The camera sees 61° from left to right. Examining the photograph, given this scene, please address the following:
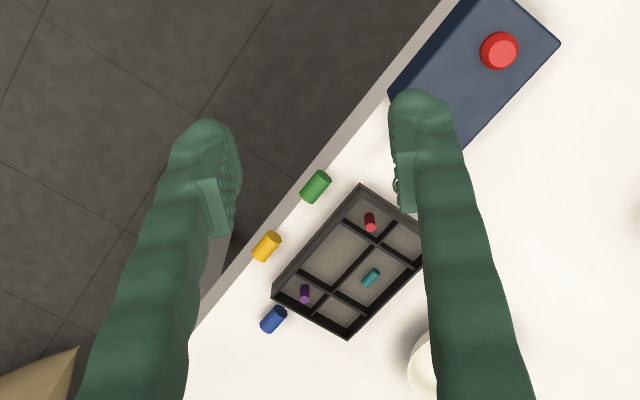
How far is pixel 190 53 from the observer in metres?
1.391

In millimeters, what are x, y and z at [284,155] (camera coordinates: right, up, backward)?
(-101, 126, -1530)

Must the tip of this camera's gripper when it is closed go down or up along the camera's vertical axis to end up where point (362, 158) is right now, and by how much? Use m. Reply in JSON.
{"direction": "up", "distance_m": 0.028}

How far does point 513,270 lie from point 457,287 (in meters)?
0.632

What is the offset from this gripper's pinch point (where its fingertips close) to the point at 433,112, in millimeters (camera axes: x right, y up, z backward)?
(35, 7, 19)

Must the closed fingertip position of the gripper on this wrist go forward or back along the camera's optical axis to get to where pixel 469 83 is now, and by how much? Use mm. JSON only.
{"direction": "forward", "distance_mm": 336}

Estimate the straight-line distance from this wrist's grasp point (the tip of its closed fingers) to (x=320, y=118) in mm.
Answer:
1319

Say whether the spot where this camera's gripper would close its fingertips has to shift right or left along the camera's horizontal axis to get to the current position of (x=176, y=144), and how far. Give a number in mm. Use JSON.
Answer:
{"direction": "left", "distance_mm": 41}

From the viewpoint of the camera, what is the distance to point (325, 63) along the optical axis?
1402 mm

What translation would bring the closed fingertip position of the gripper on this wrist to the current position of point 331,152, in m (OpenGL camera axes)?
(0.016, 0.037, -0.456)

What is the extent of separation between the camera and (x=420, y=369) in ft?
2.413

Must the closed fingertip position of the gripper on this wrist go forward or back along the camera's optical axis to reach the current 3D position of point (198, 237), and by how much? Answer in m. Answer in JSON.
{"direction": "back", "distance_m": 0.046}

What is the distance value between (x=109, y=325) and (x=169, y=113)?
1.450m

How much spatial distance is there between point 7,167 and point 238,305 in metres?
1.184

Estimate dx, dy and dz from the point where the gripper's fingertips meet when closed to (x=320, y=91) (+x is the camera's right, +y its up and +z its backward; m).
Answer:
(0.004, 0.272, -1.266)

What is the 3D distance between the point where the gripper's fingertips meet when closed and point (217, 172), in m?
0.041

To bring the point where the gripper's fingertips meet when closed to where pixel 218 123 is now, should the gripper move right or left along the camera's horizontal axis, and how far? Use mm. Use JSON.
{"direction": "left", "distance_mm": 29}

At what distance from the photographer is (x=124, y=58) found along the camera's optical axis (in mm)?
1398

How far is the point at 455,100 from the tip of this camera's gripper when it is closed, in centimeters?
37.7

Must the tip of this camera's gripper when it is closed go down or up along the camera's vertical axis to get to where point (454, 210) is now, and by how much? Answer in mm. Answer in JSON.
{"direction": "down", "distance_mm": 20}
